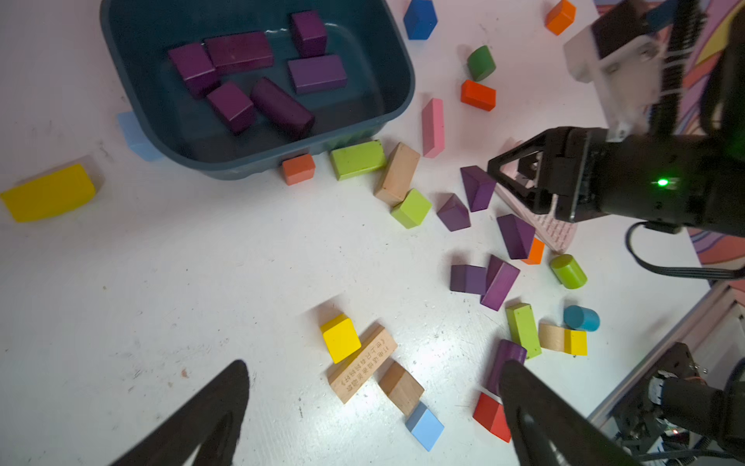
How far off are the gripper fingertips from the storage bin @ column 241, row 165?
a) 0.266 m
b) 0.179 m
b
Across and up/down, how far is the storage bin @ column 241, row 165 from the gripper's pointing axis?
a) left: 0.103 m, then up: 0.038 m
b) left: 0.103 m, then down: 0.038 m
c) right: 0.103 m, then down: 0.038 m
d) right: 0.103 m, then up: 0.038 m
a
